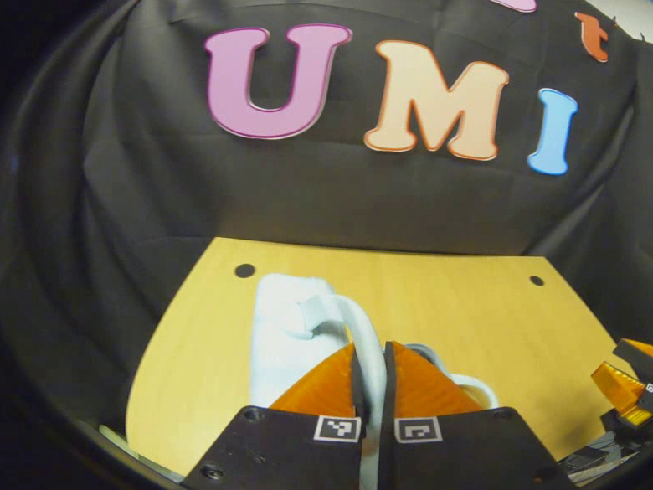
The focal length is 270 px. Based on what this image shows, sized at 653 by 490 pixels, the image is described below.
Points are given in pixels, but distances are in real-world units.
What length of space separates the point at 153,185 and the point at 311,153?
46.6cm

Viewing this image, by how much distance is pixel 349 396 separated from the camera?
0.09 meters

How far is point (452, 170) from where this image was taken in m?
0.56

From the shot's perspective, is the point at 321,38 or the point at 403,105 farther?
the point at 403,105

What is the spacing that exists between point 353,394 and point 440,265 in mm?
683

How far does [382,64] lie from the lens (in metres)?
0.42

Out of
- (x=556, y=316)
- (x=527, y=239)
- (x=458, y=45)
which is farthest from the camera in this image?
(x=527, y=239)

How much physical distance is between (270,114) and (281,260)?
0.40 m

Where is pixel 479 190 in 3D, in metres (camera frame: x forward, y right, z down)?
(0.588, 0.384, -0.158)

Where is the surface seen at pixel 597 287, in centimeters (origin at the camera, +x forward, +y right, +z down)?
(60.7, 99.8, 21.0)

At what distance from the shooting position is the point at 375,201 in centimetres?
63.5

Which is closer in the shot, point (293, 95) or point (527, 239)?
point (293, 95)

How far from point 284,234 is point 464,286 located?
50.5cm

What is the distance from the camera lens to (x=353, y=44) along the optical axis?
391 millimetres

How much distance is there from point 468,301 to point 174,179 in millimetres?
836

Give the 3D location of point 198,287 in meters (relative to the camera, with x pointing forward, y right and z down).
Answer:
(0.583, -0.308, 0.115)

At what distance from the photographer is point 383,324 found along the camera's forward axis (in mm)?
525

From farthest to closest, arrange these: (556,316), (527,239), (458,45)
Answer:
(527,239) > (556,316) > (458,45)

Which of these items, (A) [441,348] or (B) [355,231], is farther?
(B) [355,231]

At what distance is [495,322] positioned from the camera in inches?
20.06

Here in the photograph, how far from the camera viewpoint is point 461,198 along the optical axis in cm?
61.0

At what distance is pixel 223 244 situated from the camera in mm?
737

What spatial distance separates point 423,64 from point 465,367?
0.70 m
